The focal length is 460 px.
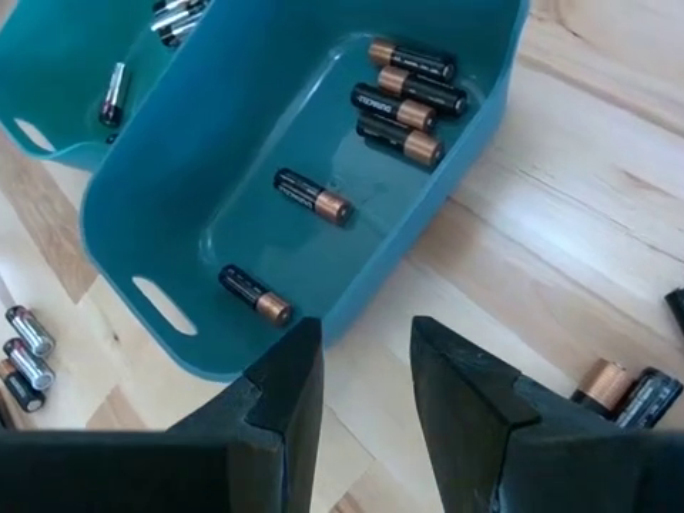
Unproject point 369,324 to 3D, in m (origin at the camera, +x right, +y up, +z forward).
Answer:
(0.014, -0.035, 0.237)

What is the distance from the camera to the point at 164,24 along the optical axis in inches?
13.50

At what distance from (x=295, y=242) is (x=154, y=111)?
10.0 cm

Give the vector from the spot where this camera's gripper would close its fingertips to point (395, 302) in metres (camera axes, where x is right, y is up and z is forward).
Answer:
(0.021, -0.004, 0.126)

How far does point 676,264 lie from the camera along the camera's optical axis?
0.19 metres

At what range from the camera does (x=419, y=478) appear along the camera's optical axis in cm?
21.0

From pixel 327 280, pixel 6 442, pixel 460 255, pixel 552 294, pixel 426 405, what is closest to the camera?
pixel 6 442

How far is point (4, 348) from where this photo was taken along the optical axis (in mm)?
324

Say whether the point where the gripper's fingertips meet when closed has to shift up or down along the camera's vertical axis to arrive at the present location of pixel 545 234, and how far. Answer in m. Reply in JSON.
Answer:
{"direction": "up", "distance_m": 0.030}

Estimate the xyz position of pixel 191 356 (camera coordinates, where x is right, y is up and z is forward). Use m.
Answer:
(-0.061, -0.041, 0.184)

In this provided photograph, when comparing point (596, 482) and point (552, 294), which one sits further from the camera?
point (552, 294)

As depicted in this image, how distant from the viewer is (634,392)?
0.590 feet

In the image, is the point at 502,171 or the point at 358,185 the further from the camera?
the point at 358,185

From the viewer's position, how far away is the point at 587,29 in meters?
0.23

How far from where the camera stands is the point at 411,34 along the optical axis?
0.835 feet

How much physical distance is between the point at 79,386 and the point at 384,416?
217mm

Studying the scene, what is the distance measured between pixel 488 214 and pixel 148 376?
223 mm

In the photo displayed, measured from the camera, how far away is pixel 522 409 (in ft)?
0.21

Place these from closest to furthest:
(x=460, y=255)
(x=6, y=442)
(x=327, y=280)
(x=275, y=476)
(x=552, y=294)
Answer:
1. (x=6, y=442)
2. (x=275, y=476)
3. (x=552, y=294)
4. (x=460, y=255)
5. (x=327, y=280)

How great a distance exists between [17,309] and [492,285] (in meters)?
0.33

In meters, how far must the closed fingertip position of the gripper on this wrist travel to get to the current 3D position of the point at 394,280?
0.13

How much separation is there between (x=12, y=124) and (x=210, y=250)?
0.503ft

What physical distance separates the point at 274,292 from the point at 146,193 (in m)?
0.09

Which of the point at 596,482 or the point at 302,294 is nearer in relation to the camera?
the point at 596,482

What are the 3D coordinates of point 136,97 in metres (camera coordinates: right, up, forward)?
(-0.160, 0.123, 0.350)

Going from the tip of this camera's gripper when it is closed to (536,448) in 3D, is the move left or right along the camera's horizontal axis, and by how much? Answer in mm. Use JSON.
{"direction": "right", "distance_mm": 17}

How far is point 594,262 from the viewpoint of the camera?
0.20 m
